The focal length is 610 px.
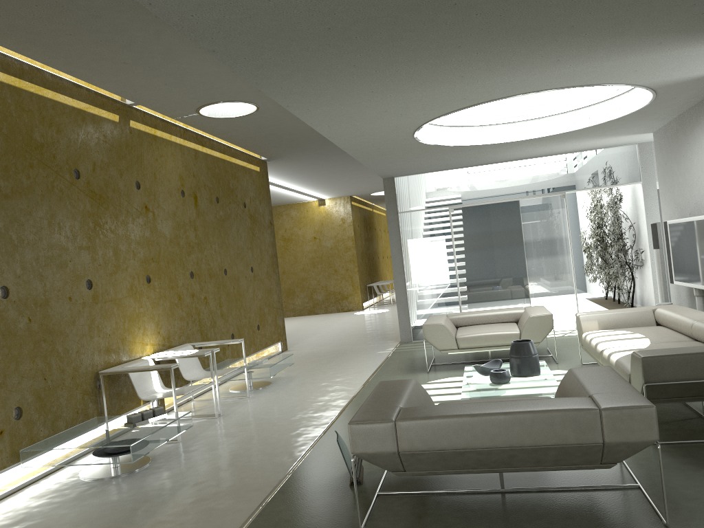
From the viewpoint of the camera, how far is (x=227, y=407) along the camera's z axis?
6497 mm

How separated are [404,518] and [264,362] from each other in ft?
14.2

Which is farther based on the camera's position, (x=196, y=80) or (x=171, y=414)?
(x=196, y=80)

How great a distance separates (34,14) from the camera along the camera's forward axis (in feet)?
13.6

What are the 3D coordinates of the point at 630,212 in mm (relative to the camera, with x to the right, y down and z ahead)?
(4594, -846, 10071)

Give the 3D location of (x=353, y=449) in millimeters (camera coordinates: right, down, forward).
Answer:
(5, 947, 3115)

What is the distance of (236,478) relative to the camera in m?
4.17

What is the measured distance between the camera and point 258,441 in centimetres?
505

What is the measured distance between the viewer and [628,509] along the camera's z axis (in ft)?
10.0

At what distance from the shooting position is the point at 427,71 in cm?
442

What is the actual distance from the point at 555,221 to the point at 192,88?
5867 mm

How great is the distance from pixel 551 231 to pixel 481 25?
20.6 feet

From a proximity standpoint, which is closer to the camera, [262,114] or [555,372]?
[555,372]

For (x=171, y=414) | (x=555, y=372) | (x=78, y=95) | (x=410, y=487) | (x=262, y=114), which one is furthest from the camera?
(x=262, y=114)

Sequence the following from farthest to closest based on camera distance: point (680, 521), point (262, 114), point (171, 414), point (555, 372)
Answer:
point (262, 114) > point (555, 372) > point (171, 414) > point (680, 521)

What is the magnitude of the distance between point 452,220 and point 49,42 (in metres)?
6.48

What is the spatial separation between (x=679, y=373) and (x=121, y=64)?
4928mm

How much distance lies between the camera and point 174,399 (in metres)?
5.29

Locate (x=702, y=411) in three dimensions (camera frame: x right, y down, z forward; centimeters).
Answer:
(260, 109, 452)

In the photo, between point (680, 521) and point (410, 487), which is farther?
point (410, 487)

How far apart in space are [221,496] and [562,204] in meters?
7.23

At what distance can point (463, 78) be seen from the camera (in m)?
4.69

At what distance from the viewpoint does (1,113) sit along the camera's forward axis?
467 centimetres
